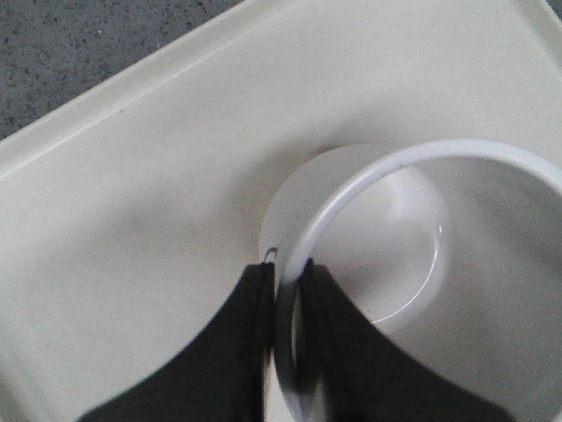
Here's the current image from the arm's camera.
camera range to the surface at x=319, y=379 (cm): 8
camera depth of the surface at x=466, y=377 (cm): 16
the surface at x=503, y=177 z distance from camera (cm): 13
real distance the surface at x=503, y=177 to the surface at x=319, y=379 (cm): 9
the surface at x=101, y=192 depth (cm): 20
